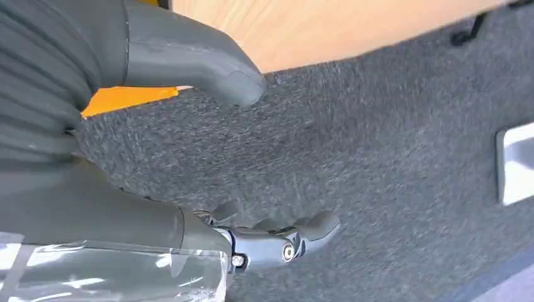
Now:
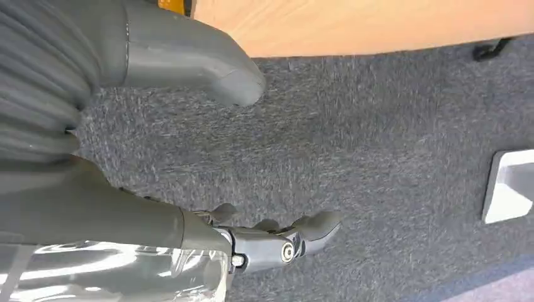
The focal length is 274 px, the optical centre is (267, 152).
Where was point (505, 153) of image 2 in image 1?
[507, 131]
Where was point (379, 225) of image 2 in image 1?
[396, 224]
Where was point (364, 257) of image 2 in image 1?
[388, 260]
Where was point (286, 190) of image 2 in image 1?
[295, 203]
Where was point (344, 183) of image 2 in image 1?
[352, 187]
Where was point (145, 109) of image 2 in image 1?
[143, 144]
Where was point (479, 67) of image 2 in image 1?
[460, 52]
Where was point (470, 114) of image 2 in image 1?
[462, 99]
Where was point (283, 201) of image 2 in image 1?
[295, 214]
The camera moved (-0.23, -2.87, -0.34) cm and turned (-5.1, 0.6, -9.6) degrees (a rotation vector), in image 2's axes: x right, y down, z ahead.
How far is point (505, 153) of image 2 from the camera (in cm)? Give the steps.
Match in image 1: (507, 131)
Lens distortion: small
With the camera's turn undone = (507, 131) rotated by (5.1, -0.6, 9.6) degrees = (505, 147)
Parallax in y = 147 − 153 = -6 px, too small to triangulate
Depth ≈ 120.3 cm
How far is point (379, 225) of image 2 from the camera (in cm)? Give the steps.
Match in image 1: (396, 224)
Lens distortion: small
With the camera's turn undone = (396, 224) rotated by (5.1, -0.6, 9.6) degrees = (378, 218)
Parallax in y = 218 − 225 = -7 px, too small to triangulate
Depth ≈ 112.2 cm
